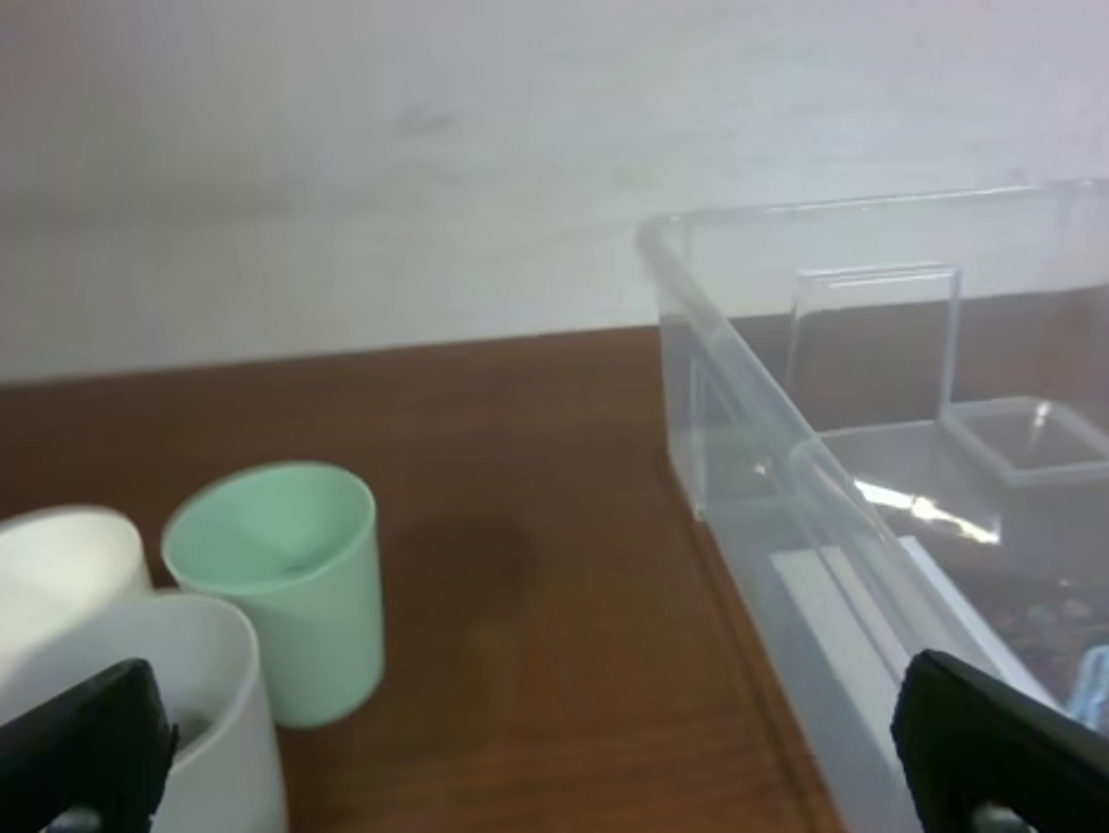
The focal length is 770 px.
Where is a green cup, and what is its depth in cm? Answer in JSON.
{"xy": [267, 546], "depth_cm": 32.5}
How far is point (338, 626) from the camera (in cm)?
27.6
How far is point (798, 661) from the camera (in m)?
0.287
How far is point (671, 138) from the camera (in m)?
0.570
